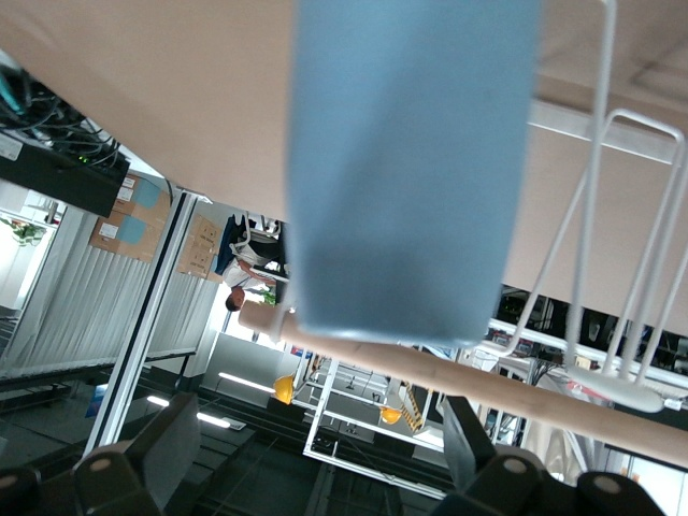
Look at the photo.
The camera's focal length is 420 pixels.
the cup seen at [415, 172]–point [195, 16] distance: 241 mm
the cup seen at [415, 172] distance to camera: 122 mm
point [432, 240] camera depth: 124 mm
estimated depth of point [312, 223]: 128 mm
point [195, 16] range from camera: 277 mm
estimated depth of point [249, 23]: 266 mm
